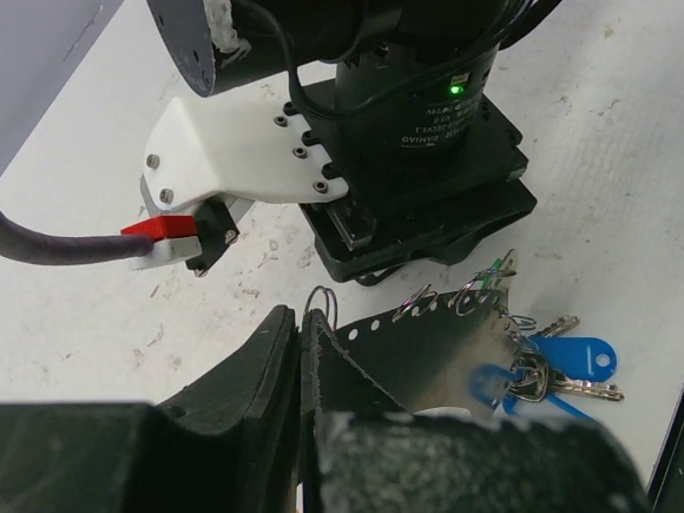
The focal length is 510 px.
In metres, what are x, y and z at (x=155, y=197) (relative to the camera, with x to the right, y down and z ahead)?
(-0.071, -0.022, 0.191)

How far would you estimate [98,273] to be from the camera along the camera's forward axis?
0.449m

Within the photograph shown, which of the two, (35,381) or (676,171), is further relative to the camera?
(35,381)

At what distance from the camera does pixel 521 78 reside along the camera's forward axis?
1.139ft

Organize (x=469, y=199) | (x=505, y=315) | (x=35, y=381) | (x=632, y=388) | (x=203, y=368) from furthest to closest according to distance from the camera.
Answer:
(x=35, y=381) → (x=203, y=368) → (x=632, y=388) → (x=469, y=199) → (x=505, y=315)

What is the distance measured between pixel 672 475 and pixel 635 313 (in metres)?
0.075

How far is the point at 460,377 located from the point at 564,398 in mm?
96

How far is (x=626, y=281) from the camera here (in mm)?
267

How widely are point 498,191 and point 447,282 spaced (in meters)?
0.092

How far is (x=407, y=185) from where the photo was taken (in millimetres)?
199

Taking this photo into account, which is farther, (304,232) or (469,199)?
(304,232)

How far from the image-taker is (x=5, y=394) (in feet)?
1.427

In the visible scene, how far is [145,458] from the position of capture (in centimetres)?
3.6

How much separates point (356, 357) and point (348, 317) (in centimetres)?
16.2

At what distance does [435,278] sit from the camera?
312mm

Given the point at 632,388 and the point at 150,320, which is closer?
the point at 632,388

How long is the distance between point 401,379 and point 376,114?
9.3 cm

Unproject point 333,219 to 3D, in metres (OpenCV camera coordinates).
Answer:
(-0.004, -0.014, 0.202)

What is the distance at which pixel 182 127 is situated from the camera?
7.39 inches

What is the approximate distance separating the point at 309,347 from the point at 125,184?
44.1cm

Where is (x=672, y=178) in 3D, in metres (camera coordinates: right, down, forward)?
(0.177, -0.042, 0.279)

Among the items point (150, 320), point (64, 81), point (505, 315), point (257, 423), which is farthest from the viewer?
point (64, 81)

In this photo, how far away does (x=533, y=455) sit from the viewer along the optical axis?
1.25 inches
